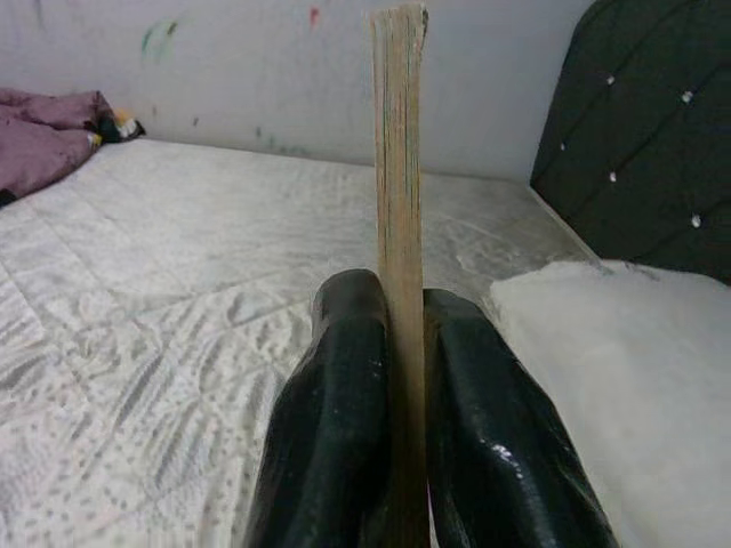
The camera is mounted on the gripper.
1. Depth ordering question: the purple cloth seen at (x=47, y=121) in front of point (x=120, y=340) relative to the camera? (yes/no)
No
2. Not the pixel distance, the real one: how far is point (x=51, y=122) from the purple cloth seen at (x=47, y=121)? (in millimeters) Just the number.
13
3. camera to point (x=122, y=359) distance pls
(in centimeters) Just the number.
58.7
